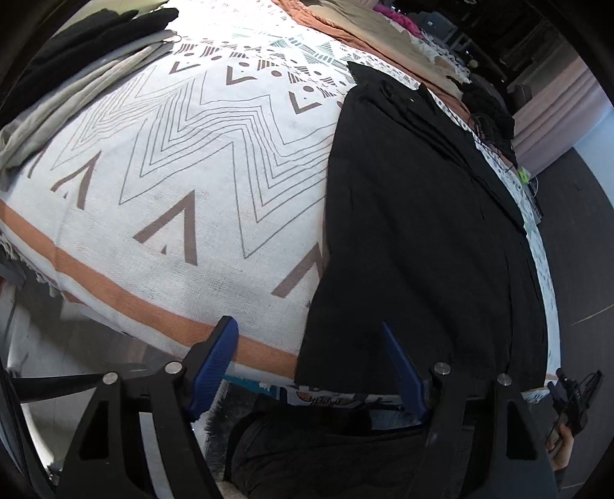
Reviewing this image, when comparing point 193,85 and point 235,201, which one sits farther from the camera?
point 193,85

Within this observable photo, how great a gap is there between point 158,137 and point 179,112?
0.124 feet

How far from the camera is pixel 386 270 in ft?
0.50

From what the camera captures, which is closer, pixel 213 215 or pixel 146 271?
pixel 146 271

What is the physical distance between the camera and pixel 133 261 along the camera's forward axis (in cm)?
9.9

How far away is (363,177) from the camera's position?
0.616ft

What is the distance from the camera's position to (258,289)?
125mm

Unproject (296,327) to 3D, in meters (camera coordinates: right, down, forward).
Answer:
(-0.005, 0.037, 0.124)

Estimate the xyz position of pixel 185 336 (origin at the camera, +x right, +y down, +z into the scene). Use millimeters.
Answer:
(-58, 37, 99)

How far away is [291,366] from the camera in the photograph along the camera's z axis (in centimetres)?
11.4

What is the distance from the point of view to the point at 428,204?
21.0 centimetres

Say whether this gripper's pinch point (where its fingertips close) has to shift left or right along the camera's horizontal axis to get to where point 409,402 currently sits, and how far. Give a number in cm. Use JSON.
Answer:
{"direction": "right", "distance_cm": 3.7}

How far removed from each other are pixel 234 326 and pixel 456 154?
469 millimetres

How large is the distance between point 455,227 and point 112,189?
29.8 cm

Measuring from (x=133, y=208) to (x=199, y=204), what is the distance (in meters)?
0.04

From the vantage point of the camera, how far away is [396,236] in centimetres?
16.8

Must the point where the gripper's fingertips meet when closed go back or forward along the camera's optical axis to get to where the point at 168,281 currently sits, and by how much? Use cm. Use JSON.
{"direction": "back", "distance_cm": 2.6}

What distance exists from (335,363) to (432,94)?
3.015 ft

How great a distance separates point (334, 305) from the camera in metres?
0.13

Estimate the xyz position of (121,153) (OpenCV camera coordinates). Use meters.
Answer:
(-0.129, -0.074, 0.115)

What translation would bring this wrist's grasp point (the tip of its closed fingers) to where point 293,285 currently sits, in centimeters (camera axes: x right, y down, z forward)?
(-0.6, -2.0, 0.4)

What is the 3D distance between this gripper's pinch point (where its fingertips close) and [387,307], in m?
0.05

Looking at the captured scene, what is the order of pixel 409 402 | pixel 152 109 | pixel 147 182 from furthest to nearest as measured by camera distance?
pixel 152 109 > pixel 147 182 > pixel 409 402

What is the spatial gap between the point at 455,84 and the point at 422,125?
3.106 ft

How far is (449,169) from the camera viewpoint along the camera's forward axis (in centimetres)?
31.9

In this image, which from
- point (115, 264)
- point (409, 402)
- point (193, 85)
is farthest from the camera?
point (193, 85)
